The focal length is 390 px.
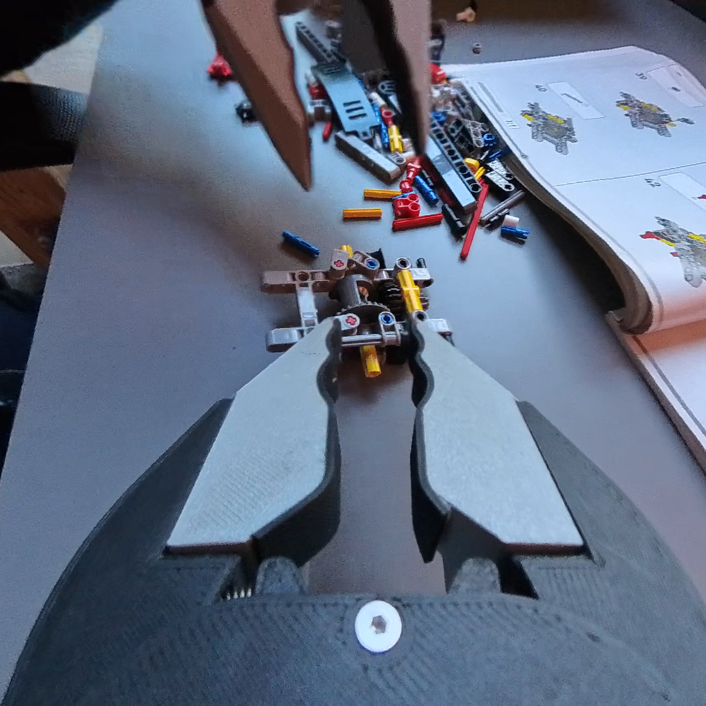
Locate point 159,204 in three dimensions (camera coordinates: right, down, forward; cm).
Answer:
(-11.4, -8.8, 24.1)

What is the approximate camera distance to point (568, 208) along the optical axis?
8.13 inches

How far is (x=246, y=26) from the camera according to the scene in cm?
13.9

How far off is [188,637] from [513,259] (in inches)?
8.76

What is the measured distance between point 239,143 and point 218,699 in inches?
11.53

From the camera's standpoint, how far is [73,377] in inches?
7.33

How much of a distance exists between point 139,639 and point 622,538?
0.074 m

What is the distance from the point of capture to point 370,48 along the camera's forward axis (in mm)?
181

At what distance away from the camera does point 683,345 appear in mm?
184

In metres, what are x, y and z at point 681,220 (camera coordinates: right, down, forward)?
(0.180, -0.072, 0.201)

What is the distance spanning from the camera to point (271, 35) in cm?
14.1

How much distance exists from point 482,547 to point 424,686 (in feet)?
0.080

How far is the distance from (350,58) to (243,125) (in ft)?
0.349

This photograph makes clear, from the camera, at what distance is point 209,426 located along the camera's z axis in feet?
0.291

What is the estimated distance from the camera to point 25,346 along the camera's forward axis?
251 millimetres

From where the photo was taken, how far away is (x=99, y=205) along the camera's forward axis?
24.1 centimetres

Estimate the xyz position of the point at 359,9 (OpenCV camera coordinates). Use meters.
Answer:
(0.004, -0.151, 0.174)

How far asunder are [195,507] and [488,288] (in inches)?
7.21
